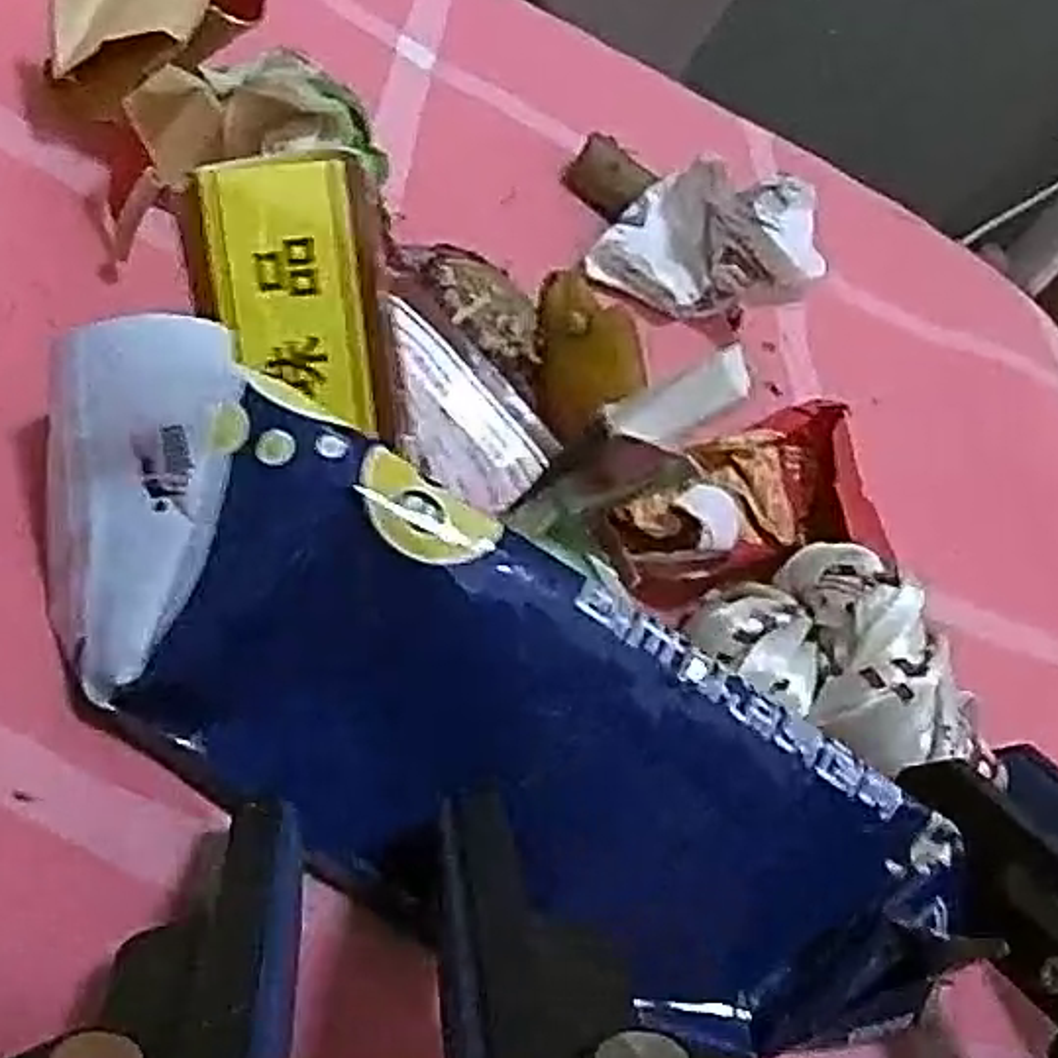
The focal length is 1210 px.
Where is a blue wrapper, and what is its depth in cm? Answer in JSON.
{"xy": [328, 638], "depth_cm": 12.2}
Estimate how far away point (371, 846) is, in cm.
12.6
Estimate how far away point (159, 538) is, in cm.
12.4
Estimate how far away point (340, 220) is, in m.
0.13
